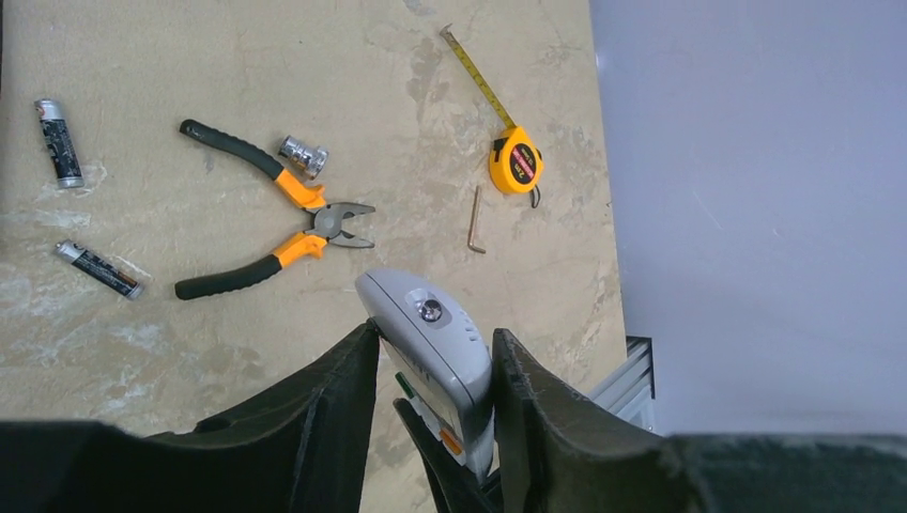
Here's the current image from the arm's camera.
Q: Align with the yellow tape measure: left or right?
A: Right.
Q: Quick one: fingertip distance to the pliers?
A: 18.8 centimetres.
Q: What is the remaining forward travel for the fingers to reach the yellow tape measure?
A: 28.7 centimetres.
